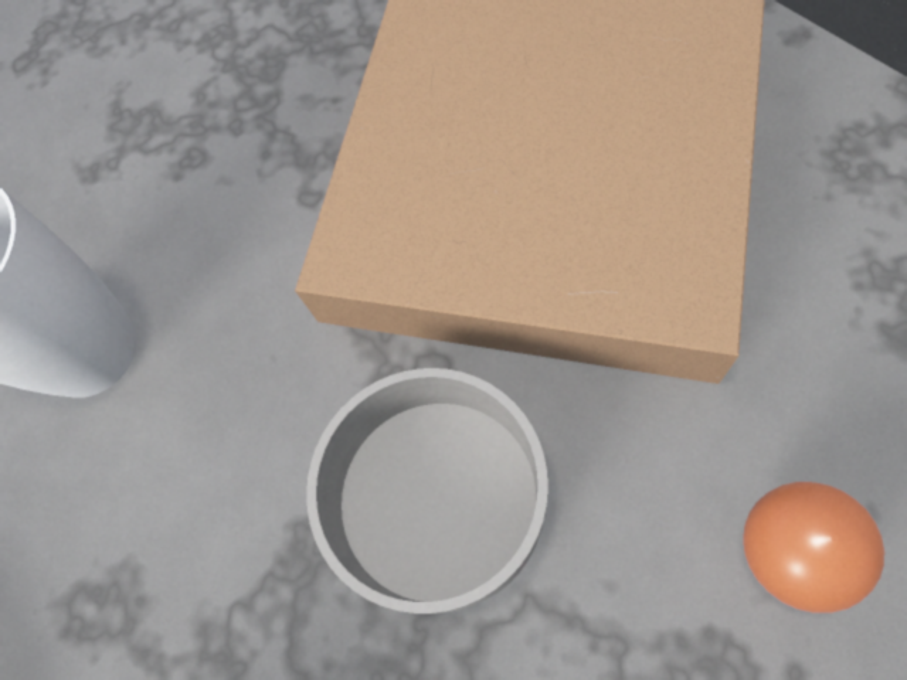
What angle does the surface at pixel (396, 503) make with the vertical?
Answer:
90°
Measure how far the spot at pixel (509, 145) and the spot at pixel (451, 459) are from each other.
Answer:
126 millimeters
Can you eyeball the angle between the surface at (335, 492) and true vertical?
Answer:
3°
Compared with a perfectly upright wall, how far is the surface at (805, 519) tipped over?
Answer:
65°
